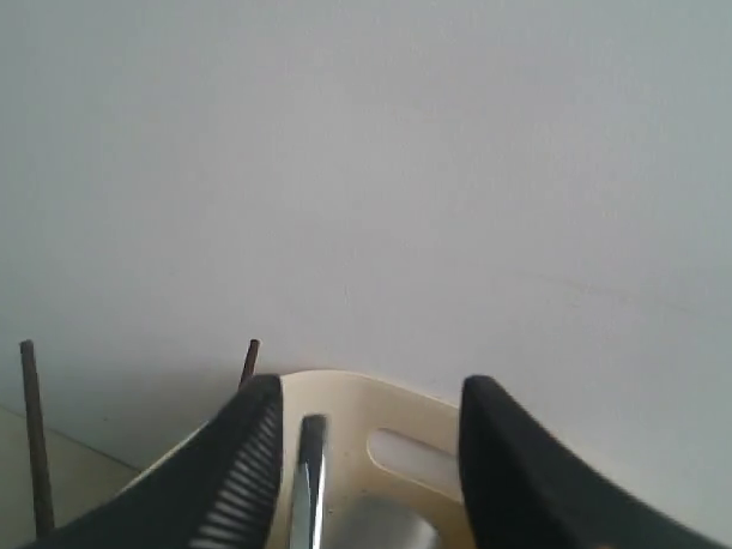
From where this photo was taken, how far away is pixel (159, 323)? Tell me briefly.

I'd say 355 mm.

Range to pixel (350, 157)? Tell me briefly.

That's 256 mm.

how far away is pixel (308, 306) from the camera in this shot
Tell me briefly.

It's 301 mm away.

